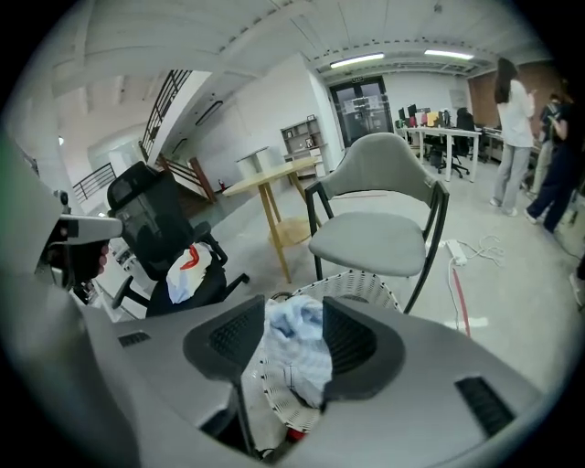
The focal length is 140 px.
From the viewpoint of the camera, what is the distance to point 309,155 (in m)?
2.87

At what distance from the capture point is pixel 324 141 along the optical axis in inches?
101.40

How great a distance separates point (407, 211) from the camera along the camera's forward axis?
117.9cm

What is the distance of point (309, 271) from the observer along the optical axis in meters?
1.01

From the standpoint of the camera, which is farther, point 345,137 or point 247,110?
point 345,137

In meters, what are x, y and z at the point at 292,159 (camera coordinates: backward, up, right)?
(-3.056, 1.713, -0.001)

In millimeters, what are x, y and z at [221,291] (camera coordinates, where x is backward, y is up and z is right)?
(-531, -259, -309)

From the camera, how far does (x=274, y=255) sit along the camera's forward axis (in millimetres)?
1285

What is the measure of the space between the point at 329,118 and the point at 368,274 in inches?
151.86

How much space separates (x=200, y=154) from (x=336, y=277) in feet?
18.94

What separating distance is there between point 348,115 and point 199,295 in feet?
19.13

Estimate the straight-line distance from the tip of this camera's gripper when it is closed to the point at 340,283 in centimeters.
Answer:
40.5

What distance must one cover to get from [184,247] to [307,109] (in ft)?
10.58

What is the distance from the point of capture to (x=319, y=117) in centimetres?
232.9

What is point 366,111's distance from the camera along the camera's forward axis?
339.7cm

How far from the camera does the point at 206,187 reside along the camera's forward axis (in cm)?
312.6

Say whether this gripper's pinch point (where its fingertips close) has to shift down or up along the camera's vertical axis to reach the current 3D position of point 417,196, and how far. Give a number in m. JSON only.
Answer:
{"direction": "up", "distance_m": 0.193}

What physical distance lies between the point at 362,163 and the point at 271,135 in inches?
125.23

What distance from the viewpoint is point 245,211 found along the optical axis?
6.855ft

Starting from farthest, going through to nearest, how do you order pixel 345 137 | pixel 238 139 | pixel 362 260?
pixel 345 137 → pixel 238 139 → pixel 362 260

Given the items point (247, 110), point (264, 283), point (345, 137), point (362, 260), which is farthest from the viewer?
point (345, 137)

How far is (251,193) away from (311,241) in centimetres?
237.5

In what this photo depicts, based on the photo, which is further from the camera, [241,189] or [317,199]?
[317,199]

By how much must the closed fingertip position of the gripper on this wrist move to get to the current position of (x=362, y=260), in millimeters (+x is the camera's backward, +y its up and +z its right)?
(-299, -41, 227)

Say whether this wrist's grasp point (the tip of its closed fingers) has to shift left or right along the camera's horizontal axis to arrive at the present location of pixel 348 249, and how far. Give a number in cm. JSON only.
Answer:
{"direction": "right", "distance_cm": 20.6}

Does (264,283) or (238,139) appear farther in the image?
(238,139)

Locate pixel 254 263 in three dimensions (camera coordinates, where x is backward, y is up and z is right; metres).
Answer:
(-1.265, -0.307, -0.365)
